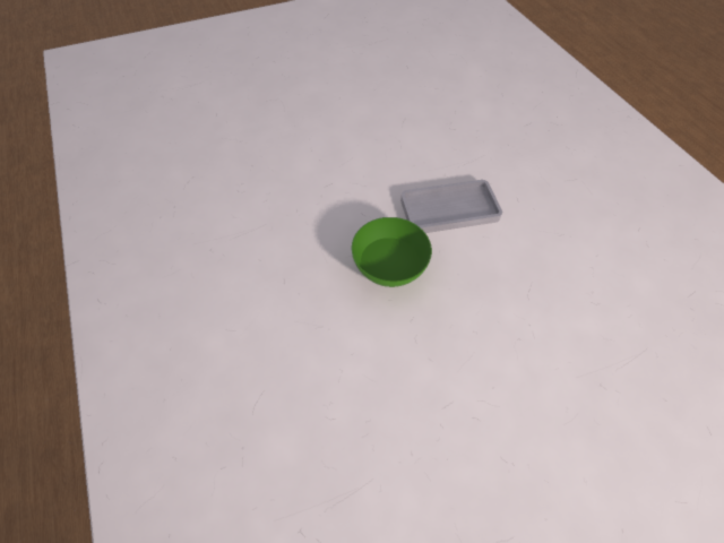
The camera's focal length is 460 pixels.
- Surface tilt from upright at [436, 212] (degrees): 90
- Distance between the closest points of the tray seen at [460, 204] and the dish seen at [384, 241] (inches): 0.6
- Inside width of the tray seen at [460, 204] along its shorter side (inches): 2.2
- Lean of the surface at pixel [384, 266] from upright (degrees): 90
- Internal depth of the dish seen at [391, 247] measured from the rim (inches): 1.0
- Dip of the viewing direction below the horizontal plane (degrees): 57
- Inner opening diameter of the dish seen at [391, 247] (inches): 3.5
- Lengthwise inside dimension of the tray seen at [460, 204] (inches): 4.3
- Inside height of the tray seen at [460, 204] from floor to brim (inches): 0.3
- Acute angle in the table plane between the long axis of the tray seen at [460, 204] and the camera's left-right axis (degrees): 11
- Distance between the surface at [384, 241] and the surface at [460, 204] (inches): 4.7
